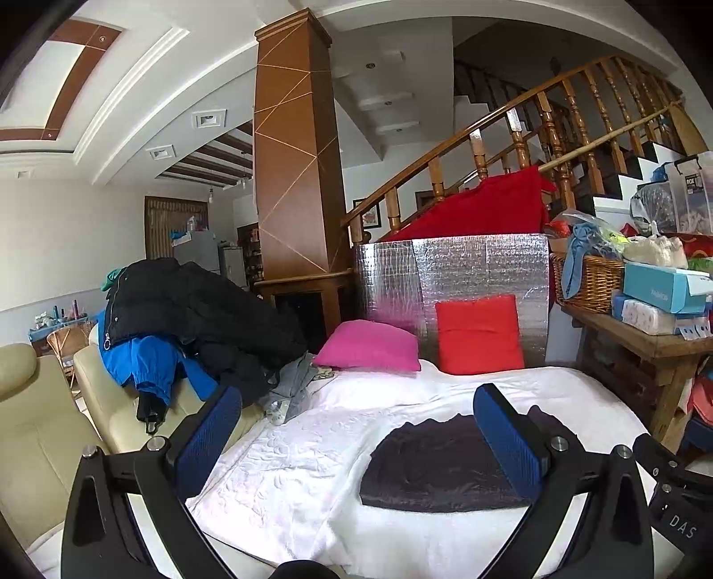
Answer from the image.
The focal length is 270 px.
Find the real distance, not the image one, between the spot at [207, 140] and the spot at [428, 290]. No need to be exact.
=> approx 3.0 m
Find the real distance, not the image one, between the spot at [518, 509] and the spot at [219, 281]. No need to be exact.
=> approx 1.0 m
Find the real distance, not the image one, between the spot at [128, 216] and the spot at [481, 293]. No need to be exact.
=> approx 4.3 m
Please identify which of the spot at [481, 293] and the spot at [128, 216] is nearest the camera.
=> The closer one is the spot at [481, 293].
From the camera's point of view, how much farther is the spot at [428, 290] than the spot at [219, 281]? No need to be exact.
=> 0.5 m, approximately.
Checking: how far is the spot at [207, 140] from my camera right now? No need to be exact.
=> About 2.4 m from the camera.
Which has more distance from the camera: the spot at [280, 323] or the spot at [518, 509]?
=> The spot at [280, 323] is further away.
